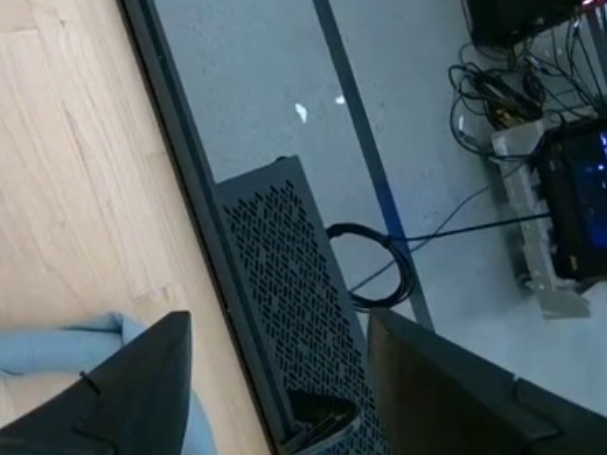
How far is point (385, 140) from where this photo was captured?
6.180 feet

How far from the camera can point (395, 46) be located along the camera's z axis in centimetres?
199.5

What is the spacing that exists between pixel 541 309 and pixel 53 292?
218.0 cm

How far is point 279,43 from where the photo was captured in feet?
5.411

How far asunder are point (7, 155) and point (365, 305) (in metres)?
1.334

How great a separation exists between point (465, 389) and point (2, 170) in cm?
32.7

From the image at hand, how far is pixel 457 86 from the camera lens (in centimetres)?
219.6

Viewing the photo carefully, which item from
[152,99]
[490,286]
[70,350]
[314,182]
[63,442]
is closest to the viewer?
[63,442]

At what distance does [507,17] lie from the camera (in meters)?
2.228

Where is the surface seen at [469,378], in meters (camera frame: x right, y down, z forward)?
(0.022, 0.021, 0.077)

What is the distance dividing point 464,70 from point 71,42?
209.7cm

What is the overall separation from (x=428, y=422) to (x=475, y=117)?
2288 millimetres

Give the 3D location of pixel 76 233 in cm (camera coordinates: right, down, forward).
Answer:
(-15.2, 0.4, 34.1)

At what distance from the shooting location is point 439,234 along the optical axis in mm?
1994

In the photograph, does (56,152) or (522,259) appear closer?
(56,152)

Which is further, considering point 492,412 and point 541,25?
point 541,25

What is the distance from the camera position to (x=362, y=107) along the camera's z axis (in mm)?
1837

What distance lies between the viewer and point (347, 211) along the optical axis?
172.6 cm

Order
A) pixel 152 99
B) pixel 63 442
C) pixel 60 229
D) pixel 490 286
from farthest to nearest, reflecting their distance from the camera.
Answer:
pixel 490 286 → pixel 152 99 → pixel 60 229 → pixel 63 442

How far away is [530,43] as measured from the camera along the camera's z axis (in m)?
2.340

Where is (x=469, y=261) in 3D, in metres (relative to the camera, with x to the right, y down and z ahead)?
(0.601, 0.127, 2.083)

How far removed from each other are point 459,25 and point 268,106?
42.99 inches

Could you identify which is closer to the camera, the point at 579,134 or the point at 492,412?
the point at 492,412
